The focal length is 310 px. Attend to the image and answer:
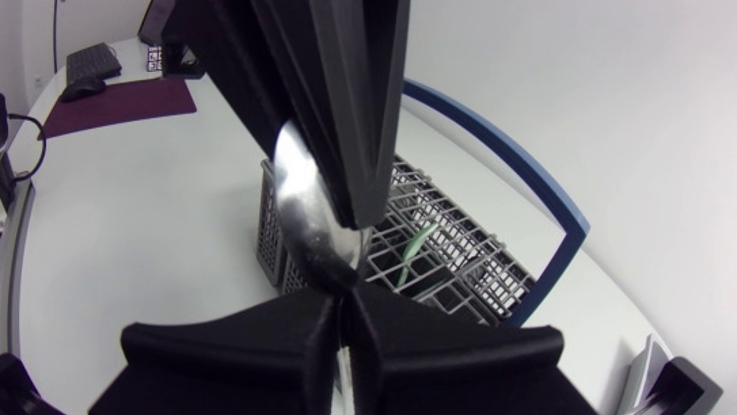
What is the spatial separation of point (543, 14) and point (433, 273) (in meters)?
0.649

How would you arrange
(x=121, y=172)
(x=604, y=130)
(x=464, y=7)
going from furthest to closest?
(x=464, y=7) > (x=604, y=130) > (x=121, y=172)

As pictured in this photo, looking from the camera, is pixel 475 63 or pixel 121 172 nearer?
pixel 121 172

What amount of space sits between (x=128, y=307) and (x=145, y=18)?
129.8 cm

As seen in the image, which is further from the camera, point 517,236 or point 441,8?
point 441,8

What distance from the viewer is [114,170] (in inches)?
13.06

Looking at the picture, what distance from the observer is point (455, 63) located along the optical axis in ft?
2.342

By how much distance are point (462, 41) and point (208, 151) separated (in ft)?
2.108

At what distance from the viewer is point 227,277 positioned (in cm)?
28.2

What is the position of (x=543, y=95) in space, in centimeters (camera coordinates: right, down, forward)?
(38.9, -24.2, 56.9)

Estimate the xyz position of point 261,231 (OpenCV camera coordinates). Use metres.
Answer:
(-0.102, 0.023, 0.283)

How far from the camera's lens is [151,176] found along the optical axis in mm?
348

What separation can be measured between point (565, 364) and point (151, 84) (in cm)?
96.7

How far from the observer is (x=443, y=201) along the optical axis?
28.3cm

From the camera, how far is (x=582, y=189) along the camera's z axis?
553 mm

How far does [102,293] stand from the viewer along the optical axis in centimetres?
20.6

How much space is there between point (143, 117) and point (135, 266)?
14.26 inches

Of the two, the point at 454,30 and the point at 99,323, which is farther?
the point at 454,30

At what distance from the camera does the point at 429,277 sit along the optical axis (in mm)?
205

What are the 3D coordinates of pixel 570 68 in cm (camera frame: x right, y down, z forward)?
(43.3, -28.8, 50.1)

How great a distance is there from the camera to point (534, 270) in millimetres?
448

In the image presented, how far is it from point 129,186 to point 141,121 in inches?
8.11

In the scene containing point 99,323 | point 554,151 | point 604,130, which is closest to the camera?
point 99,323
